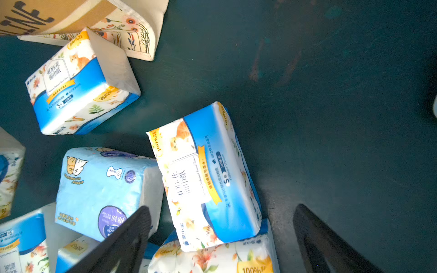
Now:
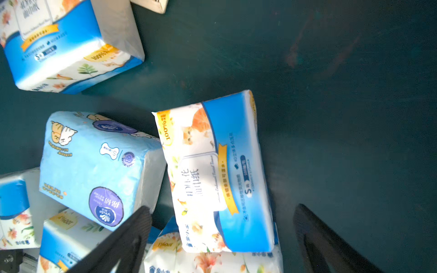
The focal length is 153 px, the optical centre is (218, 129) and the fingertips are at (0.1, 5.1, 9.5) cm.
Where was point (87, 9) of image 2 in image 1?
[95, 64]
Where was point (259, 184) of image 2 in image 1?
[235, 173]
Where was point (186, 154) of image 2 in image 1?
[173, 159]
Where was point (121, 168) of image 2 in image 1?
[125, 185]
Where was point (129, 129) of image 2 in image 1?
[130, 154]
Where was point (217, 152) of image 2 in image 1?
[197, 153]
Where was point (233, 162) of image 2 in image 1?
[211, 158]
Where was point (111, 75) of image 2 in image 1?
[115, 112]
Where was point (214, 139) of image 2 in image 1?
[193, 142]
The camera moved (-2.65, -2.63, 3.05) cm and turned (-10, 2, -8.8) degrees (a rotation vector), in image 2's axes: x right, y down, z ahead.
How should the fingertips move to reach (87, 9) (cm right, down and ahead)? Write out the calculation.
In image 1: (95, 64)
Lens distortion: small
Corrected for the turn = (95, 64) rotated by (10, -2, 8.8) degrees = (87, 5)
Shift in y = 5 − 9 = -4 px, too small to triangulate
Depth ≈ 14.7 cm
Right of the camera ≈ -12.7 cm
Down from the camera ≈ -10.7 cm
Offset = (right, down, depth) − fingertips = (-12.7, -10.7, 14.7) − (0.1, 5.1, 9.5) = (-12.8, -15.8, 5.2) cm
Between the fingers? no
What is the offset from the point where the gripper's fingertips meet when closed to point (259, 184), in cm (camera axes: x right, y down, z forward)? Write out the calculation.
In image 1: (235, 173)
Lens distortion: small
Corrected for the turn = (235, 173) rotated by (10, -2, 8.8) degrees = (224, 147)
Shift in y = 147 − 184 = -37 px
Pixels from centre = 147 − 129 = 18 px
Depth = (focal length × move down − pixels from centre × move ahead) ÷ shift = (153 × (-2.63) − 18 × 3.05) ÷ (-37) = (-402.39 − 54.9) ÷ (-37) = -457.29 ÷ (-37) = 12.4 cm
Right of the camera ≈ 3.3 cm
Down from the camera ≈ 4.2 cm
Offset = (right, down, depth) − fingertips = (3.3, 4.2, 12.4) − (0.1, 5.1, 9.5) = (3.2, -0.9, 2.9) cm
Between the fingers? no
